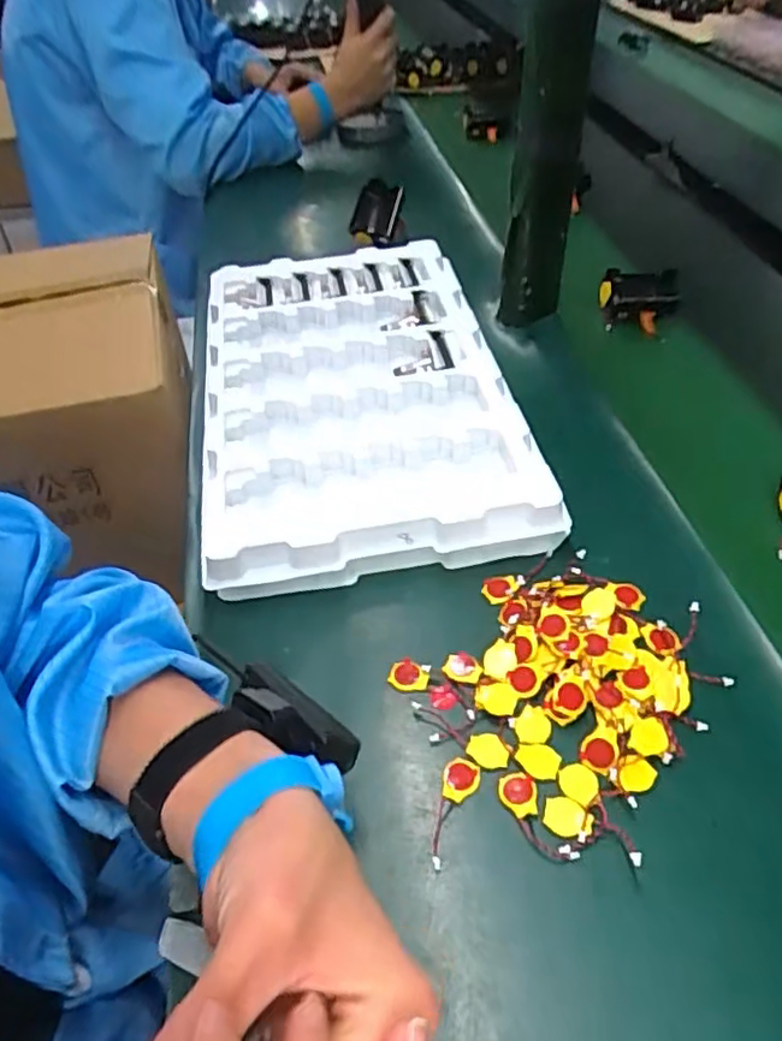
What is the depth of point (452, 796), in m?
0.387
